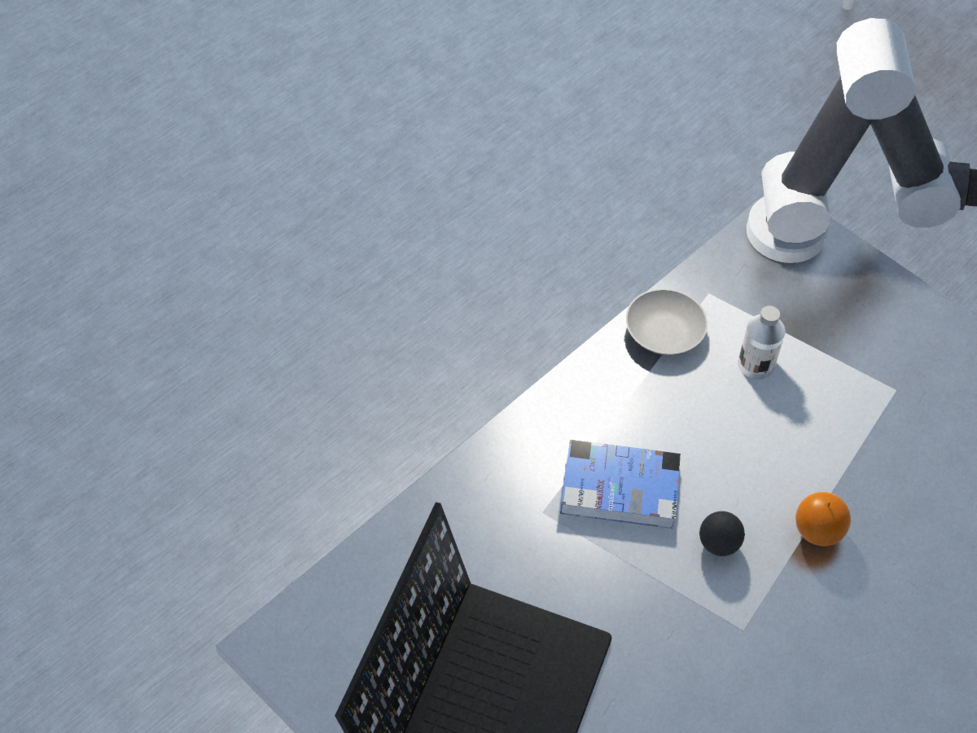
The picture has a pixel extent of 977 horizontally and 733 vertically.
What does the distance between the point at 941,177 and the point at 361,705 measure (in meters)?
1.344

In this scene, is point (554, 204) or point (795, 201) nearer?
point (795, 201)

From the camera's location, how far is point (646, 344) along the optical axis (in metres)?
2.544

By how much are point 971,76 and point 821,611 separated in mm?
2069

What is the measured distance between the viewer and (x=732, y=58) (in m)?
3.906

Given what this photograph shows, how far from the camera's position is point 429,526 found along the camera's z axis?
2.107 m

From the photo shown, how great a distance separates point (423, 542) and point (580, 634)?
300 mm

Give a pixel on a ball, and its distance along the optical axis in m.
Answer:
(721,533), 2.281 m

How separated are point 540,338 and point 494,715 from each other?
52.62 inches

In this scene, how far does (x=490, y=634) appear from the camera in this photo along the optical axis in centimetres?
223.1

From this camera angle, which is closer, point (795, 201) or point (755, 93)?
point (795, 201)

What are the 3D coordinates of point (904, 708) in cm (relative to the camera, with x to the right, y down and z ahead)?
(58.9, 48.4, 219.4)

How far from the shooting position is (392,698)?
6.838 feet

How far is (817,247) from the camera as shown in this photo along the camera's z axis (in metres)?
2.657

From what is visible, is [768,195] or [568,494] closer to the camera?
[568,494]

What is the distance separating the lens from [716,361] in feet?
8.342

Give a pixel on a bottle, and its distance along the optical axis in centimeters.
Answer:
(761, 344), 244.8 centimeters

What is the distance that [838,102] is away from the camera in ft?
7.953

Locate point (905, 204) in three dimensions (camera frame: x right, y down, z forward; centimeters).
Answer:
(70.8, -27.6, 263.3)
